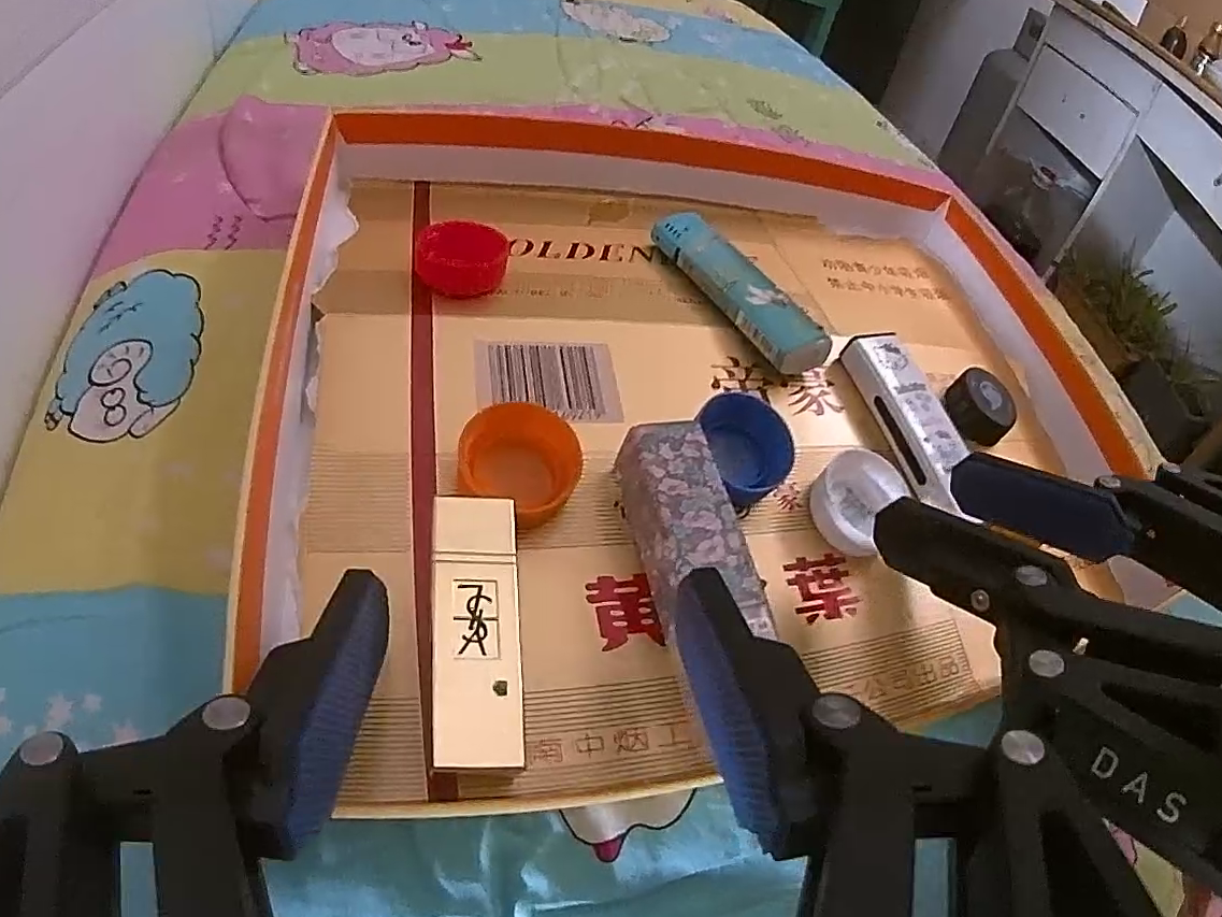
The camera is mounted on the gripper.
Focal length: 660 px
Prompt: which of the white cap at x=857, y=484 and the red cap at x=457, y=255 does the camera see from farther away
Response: The red cap.

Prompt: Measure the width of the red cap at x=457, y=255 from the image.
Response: Approx. 2.9 centimeters.

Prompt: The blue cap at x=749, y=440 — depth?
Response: Approx. 17.7 centimeters.

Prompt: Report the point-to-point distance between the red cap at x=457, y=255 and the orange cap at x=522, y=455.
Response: Approx. 7.6 centimeters.

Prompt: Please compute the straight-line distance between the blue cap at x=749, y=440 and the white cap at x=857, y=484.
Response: Approx. 3.5 centimeters.

